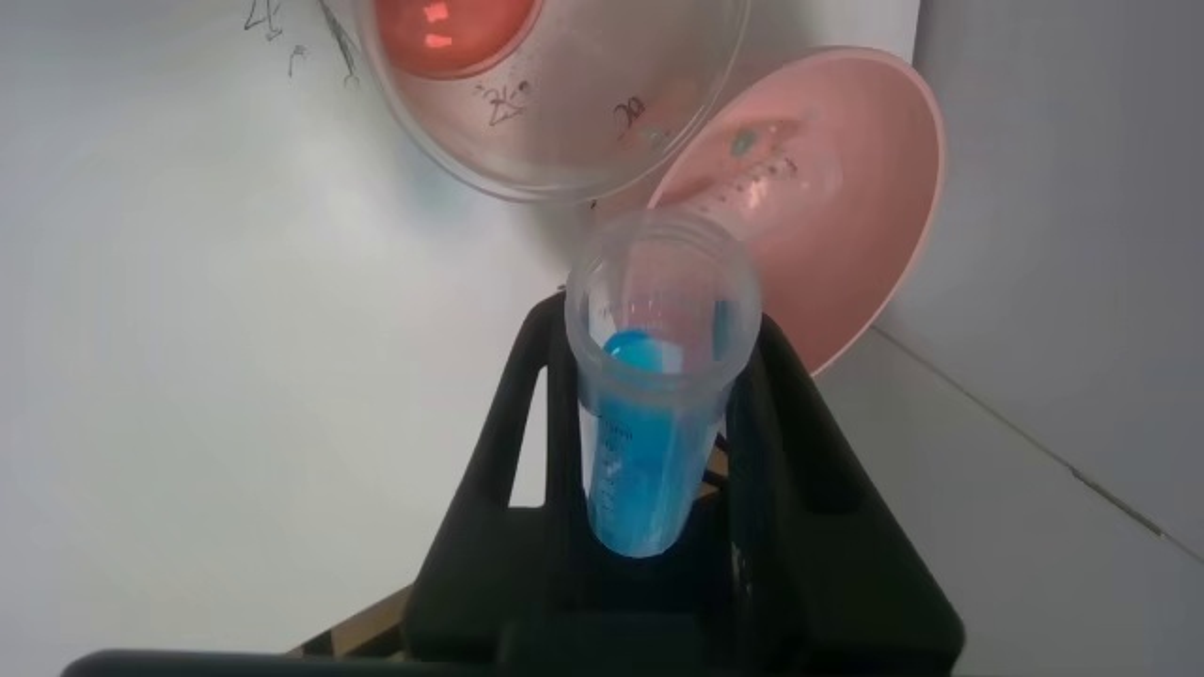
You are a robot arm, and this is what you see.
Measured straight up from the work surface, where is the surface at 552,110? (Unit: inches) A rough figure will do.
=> 0
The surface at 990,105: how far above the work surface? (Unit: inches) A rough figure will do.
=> 2
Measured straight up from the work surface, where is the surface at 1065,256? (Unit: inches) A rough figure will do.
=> 4
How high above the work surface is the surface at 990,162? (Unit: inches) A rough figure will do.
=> 2
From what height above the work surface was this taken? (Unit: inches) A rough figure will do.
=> 9
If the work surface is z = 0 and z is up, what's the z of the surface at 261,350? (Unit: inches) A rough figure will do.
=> 0
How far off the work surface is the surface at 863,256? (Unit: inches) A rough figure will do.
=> 2
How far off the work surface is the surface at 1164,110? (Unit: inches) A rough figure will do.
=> 4
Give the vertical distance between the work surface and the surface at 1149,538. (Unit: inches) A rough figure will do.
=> 7
